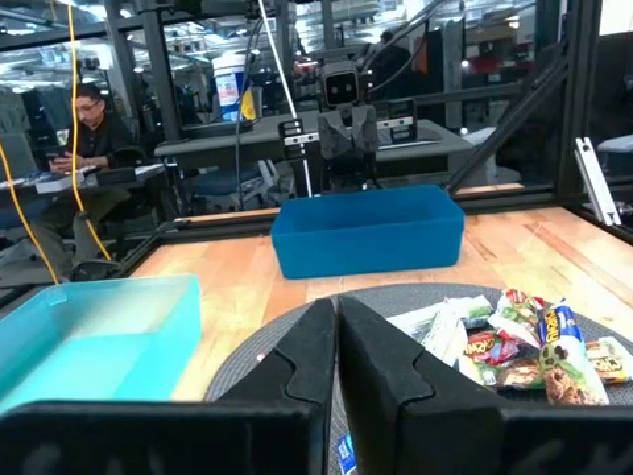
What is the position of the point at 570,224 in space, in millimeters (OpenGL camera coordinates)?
(385, 19, -664)

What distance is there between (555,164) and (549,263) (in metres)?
0.272

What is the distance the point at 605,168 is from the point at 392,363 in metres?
1.838

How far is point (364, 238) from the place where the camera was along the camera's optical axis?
55.5cm

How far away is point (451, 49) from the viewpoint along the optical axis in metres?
3.449

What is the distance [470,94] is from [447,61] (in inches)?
12.64

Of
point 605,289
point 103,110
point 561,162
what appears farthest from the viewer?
point 103,110

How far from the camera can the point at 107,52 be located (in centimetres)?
357.4

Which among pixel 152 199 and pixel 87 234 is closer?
pixel 87 234

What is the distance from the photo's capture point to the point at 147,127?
346.2 cm

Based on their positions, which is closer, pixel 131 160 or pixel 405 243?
pixel 405 243

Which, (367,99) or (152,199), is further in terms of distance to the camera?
(152,199)

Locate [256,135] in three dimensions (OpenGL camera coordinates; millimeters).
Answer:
(-155, 260, -1085)

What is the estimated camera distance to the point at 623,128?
66.74 inches

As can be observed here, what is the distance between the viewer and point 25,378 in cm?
42.2

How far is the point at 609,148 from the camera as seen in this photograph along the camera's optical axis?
151.9cm

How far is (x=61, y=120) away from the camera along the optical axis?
3630 millimetres

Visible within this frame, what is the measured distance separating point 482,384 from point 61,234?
9.600 ft

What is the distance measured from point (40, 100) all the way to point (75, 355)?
4021mm

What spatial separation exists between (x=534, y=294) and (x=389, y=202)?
29.1 centimetres

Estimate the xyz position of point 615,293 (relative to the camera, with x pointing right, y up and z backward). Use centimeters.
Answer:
(31.4, -5.9, -46.0)

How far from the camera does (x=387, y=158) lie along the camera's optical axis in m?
1.035

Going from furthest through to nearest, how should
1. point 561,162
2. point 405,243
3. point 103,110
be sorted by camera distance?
point 103,110 > point 561,162 > point 405,243
